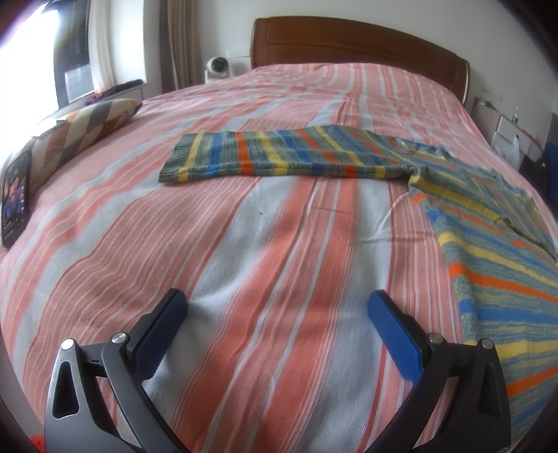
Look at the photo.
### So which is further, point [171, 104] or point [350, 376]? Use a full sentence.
Comparing point [350, 376] and point [171, 104], the more distant object is point [171, 104].

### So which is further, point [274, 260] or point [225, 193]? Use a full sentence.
Comparing point [225, 193] and point [274, 260], the more distant object is point [225, 193].

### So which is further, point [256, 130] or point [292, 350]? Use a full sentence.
Comparing point [292, 350] and point [256, 130], the more distant object is point [256, 130].

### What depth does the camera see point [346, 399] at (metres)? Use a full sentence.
As far as I can tell, point [346, 399] is 0.065 meters from the camera.

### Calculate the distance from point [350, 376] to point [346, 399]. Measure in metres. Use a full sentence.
A straight line from point [350, 376] to point [346, 399] would be 0.011 meters long.

